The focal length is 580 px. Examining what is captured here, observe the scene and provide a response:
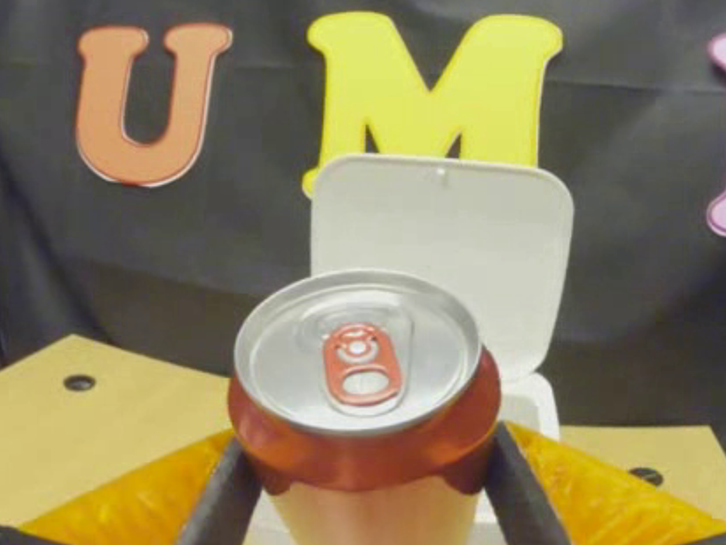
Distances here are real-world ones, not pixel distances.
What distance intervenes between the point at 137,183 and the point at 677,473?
984 mm

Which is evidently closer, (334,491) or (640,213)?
(334,491)

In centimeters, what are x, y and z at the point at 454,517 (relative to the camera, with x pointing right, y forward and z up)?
(2.3, 13.2, -7.3)

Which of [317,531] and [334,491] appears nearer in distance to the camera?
[334,491]

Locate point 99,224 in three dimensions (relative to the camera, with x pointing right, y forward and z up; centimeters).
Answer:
(-47.2, 92.4, 8.3)

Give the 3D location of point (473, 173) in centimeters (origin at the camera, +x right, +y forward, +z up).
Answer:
(7.8, 38.4, 7.8)

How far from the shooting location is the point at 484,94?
0.689 metres

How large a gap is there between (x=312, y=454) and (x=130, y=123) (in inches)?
35.70

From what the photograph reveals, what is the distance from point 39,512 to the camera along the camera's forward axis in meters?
0.546

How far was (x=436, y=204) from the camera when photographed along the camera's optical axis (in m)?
0.402

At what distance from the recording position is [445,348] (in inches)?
4.66

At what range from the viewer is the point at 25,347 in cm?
108.2

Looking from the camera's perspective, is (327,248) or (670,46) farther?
(670,46)

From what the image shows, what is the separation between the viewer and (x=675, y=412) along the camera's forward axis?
0.741 m

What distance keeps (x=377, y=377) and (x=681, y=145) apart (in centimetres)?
66.9

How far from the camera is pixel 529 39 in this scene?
64.8cm

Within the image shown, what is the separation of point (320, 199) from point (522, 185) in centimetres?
15.0

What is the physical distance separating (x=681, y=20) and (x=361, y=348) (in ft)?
2.363

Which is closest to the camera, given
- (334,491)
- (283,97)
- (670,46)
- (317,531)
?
(334,491)

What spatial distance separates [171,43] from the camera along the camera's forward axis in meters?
0.815

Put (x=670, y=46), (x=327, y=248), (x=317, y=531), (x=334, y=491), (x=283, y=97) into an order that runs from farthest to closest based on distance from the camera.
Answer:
(x=283, y=97)
(x=670, y=46)
(x=327, y=248)
(x=317, y=531)
(x=334, y=491)

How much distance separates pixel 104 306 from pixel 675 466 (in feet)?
3.310

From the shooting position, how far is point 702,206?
2.025ft
